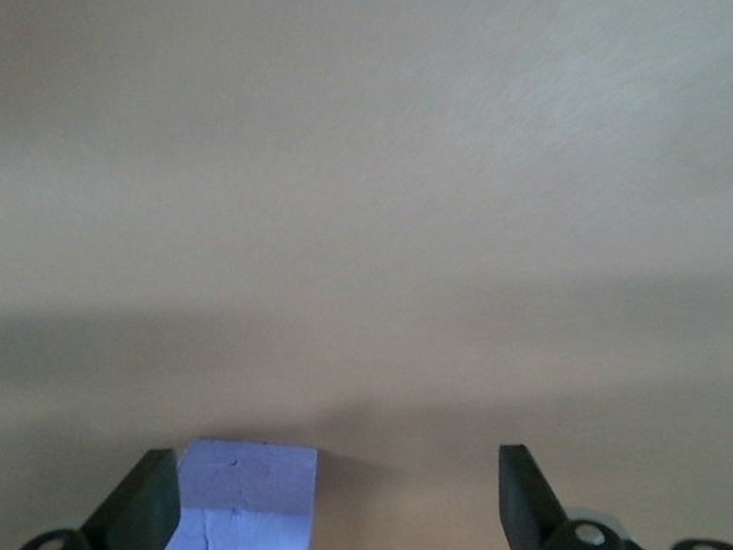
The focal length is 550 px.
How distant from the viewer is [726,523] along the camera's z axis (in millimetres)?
287

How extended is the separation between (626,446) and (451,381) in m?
0.10

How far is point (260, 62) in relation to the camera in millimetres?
243

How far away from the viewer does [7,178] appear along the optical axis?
24.3cm

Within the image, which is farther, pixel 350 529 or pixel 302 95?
pixel 350 529

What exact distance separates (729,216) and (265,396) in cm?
24.5

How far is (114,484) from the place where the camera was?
26.4 centimetres

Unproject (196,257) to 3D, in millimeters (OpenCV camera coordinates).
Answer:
(-78, -8, 253)

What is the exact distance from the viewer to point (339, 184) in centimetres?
25.2

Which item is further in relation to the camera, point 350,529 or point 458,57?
point 350,529

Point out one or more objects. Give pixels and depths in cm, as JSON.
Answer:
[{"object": "purple block", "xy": [244, 506], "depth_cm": 21.4}]

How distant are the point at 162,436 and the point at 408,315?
0.426 feet

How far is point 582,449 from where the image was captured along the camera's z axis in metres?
0.28

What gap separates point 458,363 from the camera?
0.872 ft

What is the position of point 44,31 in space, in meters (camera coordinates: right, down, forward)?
(-0.142, -0.107, 0.236)

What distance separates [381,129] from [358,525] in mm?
193

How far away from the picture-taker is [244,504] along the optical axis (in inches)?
8.47
